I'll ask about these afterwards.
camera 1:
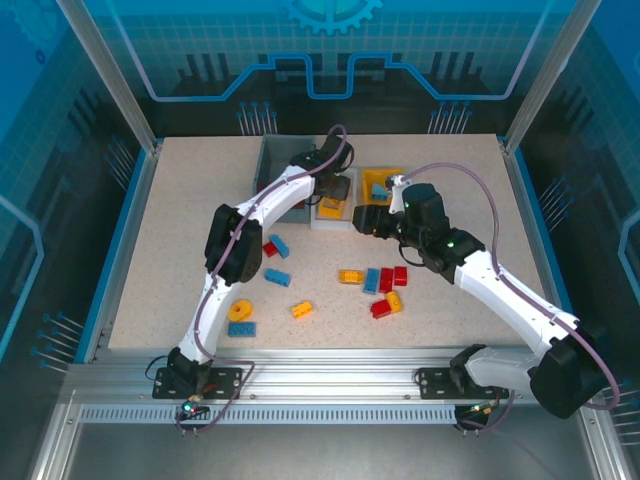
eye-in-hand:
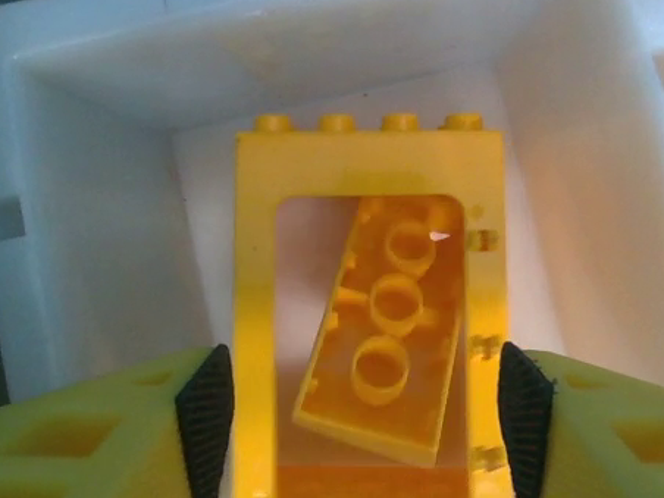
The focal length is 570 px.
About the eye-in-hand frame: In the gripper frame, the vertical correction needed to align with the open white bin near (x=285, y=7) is 5.3 cm up.
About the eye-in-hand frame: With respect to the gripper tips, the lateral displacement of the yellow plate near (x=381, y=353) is 0.3 cm right.
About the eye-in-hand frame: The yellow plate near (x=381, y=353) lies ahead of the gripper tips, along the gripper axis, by 3.2 cm.
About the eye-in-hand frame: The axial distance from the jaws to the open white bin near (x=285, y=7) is 3.2 cm.
